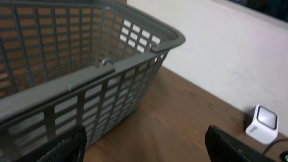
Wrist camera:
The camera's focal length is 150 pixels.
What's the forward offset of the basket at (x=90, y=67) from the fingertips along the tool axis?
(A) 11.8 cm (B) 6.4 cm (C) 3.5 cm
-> (B)
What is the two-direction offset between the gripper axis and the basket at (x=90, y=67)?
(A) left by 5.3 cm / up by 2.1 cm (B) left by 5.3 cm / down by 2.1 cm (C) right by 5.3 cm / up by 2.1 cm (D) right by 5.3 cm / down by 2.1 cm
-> (A)
